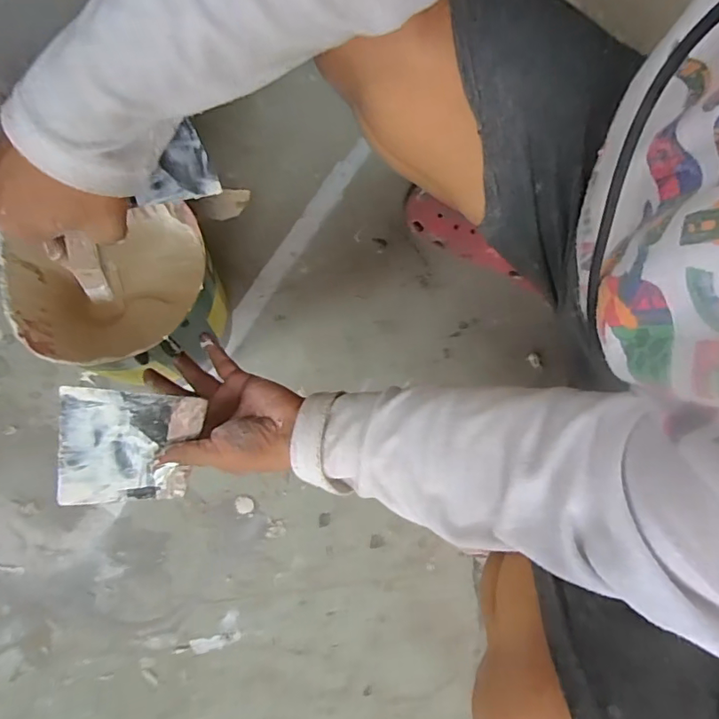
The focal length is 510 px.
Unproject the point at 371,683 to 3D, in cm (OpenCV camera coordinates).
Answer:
(1.4, 36.9, 58.5)

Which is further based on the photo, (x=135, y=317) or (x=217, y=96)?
(x=135, y=317)

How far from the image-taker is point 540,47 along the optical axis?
35.3cm

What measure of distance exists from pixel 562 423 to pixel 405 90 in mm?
254

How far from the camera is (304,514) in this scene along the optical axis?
602mm

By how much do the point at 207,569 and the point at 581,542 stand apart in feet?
1.478

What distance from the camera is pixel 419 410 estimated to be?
351 mm

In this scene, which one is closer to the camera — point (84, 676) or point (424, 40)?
point (424, 40)

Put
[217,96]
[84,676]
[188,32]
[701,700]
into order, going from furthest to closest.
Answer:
[84,676] > [217,96] > [188,32] > [701,700]

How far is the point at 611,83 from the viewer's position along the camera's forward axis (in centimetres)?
37.2

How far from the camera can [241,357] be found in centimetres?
61.9

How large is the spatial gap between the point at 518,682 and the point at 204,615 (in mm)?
426

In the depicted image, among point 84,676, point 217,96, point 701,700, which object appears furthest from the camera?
point 84,676

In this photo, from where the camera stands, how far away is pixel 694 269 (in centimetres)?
22.1

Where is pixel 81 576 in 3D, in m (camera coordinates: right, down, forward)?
(-0.309, 0.241, 0.571)

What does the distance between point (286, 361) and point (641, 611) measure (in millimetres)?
456

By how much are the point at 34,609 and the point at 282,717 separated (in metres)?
0.297

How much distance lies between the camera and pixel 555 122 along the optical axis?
37.2cm

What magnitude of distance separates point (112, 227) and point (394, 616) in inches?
19.80

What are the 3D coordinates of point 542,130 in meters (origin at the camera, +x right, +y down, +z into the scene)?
(0.134, -0.167, 0.376)

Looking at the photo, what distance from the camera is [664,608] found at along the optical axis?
23.8cm

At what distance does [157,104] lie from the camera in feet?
0.956
